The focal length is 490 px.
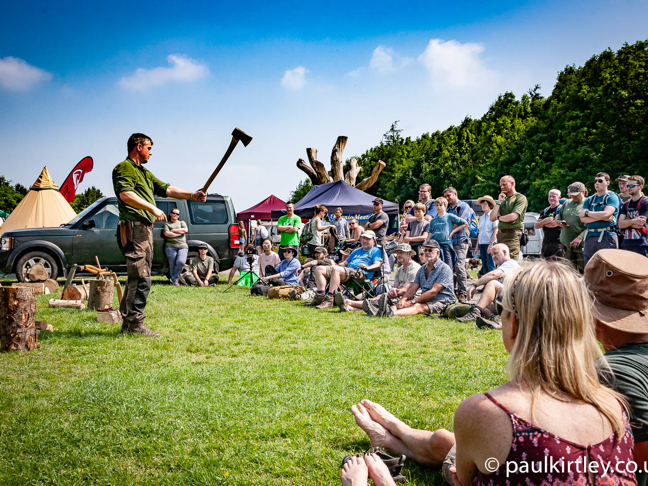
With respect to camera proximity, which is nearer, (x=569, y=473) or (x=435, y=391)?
(x=569, y=473)

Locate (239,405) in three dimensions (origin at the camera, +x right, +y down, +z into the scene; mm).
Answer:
(-623, 1190, 3598)

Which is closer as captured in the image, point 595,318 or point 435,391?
point 595,318

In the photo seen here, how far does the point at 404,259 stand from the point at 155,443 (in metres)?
6.27

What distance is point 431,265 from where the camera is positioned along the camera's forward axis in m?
8.09

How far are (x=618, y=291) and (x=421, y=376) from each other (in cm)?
261

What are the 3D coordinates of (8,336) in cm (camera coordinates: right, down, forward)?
(-333, 99, 513)

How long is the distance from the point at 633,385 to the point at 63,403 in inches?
143

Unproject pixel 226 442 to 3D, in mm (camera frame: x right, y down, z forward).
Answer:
(-600, 1226, 3019)

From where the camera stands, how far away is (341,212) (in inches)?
622

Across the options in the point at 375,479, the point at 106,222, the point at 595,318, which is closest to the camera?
the point at 595,318

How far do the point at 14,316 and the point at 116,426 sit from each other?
273cm

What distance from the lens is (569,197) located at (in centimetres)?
819

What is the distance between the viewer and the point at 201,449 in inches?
115

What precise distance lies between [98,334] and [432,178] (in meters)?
37.8

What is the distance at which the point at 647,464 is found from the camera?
1.70 metres

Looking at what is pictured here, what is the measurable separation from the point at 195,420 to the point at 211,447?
0.41 m

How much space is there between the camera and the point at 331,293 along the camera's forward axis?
358 inches

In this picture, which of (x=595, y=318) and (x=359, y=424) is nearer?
(x=595, y=318)

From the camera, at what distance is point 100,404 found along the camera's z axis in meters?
3.59

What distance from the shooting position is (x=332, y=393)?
3854mm

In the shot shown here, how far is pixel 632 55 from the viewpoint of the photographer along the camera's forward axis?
25003mm

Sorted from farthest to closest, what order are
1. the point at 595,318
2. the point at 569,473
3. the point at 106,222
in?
the point at 106,222
the point at 595,318
the point at 569,473
